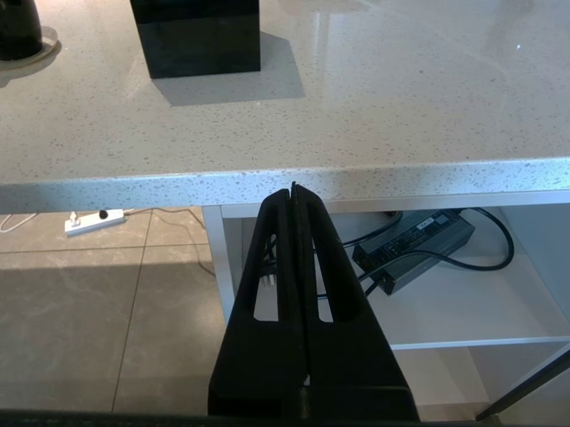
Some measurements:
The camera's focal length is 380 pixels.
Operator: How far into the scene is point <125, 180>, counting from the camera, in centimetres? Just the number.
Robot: 31.2
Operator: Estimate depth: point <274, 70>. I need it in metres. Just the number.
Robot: 0.437
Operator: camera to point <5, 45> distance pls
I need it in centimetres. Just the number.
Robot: 43.5
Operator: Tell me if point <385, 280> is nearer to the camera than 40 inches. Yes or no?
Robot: yes
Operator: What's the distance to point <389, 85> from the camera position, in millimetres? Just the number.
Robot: 418
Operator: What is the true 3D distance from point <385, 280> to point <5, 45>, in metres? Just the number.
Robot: 0.627
